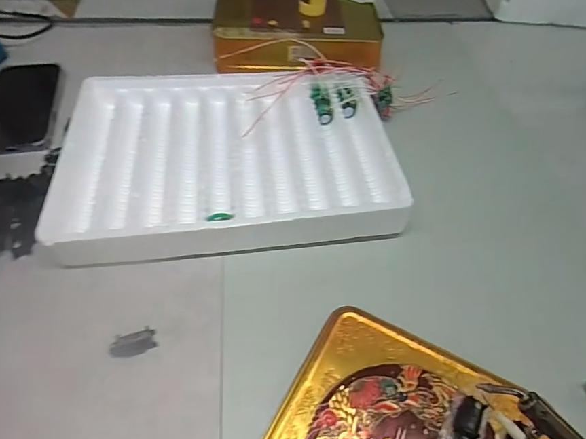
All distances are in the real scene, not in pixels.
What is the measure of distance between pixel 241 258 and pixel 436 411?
0.215 metres

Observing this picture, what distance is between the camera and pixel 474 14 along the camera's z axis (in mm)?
744

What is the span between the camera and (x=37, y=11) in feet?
2.208

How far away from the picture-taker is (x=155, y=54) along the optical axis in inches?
25.42

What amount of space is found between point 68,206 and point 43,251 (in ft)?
0.175

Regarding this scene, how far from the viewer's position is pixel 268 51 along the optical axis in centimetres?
56.4

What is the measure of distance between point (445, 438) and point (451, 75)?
61.6 centimetres

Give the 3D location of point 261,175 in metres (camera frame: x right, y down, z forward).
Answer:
(-0.033, -0.047, 0.437)

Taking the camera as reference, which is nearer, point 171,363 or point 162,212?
point 171,363

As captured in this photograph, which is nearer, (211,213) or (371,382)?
(371,382)

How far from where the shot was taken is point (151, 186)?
423 millimetres

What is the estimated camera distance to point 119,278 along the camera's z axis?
15.02 inches

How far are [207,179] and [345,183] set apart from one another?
5.85 inches

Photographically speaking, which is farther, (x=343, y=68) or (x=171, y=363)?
(x=343, y=68)

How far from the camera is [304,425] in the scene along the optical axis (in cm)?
29.7

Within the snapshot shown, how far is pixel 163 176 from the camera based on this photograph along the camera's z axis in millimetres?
433

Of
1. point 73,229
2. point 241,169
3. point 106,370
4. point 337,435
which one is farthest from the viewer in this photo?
point 241,169

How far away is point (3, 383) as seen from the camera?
1.069 ft

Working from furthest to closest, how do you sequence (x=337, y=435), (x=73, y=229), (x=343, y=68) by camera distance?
(x=343, y=68) > (x=73, y=229) > (x=337, y=435)

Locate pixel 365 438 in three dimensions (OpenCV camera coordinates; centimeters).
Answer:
(5.3, 15.9, 29.2)

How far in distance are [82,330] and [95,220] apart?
101 millimetres

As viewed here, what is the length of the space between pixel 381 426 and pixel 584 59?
0.727 meters

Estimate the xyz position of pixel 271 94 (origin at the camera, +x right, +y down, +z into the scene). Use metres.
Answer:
(-0.026, -0.156, 0.513)
